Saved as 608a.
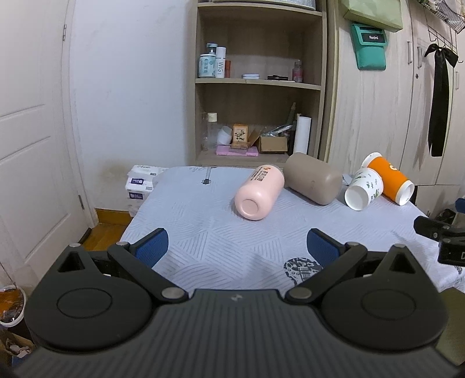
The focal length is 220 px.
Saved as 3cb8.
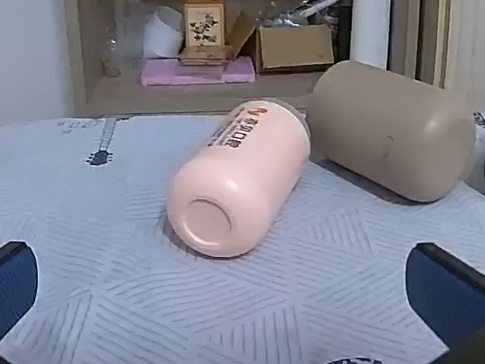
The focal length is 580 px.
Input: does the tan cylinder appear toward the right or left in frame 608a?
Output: Right
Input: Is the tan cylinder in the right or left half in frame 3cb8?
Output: Right
